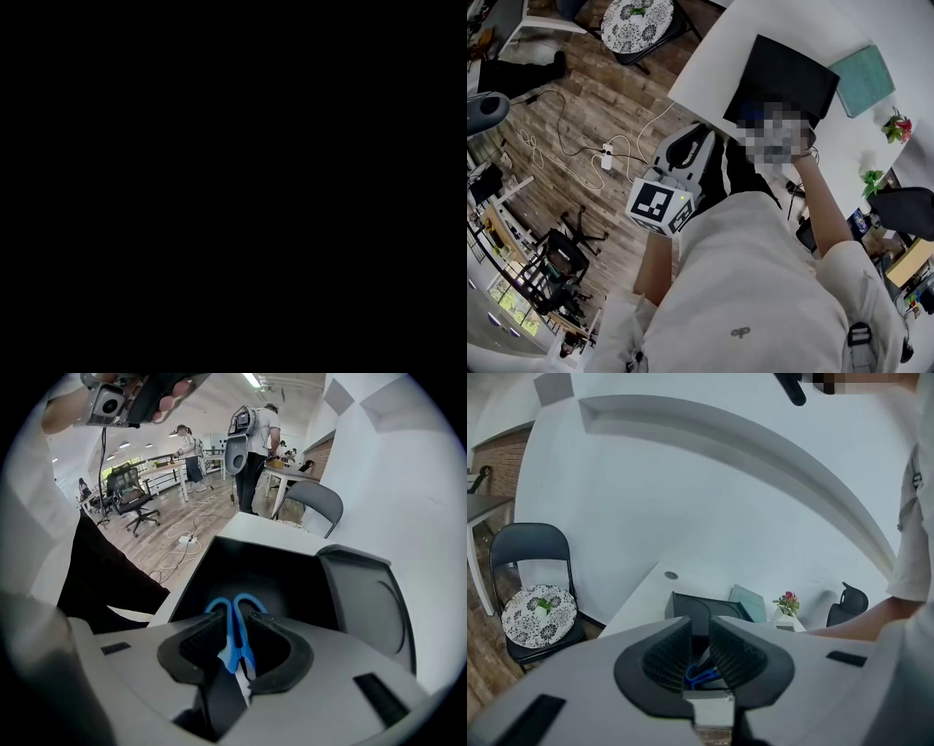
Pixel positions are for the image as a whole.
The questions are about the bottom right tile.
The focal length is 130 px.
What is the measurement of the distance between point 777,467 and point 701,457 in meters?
0.37

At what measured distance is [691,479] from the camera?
557 millimetres

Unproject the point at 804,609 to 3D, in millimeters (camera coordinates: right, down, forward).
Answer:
(751, 374, 810)

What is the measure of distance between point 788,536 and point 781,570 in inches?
7.72

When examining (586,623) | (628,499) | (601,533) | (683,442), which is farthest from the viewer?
(586,623)

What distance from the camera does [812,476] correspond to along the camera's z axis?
50.5cm

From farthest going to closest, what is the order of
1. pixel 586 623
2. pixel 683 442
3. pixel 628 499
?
pixel 586 623, pixel 628 499, pixel 683 442

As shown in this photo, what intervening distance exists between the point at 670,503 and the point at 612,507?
12.38 inches

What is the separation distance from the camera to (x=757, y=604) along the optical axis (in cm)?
57.8

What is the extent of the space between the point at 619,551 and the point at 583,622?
2.755 ft

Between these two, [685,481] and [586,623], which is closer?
[685,481]

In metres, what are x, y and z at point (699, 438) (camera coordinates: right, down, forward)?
(-0.002, -0.557, 0.488)

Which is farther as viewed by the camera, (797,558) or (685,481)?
(797,558)

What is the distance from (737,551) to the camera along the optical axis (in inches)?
26.36

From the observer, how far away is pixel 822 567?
2.288ft

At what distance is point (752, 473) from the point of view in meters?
0.54

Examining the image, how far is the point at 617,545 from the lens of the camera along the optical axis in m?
0.67

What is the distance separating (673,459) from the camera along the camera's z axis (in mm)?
525

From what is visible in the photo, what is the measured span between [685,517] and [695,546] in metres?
0.15

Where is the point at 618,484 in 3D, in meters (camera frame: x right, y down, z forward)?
(-0.412, -0.372, 0.559)

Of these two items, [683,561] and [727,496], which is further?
[683,561]

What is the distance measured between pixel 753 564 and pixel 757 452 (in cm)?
56.3

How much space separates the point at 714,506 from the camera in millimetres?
597
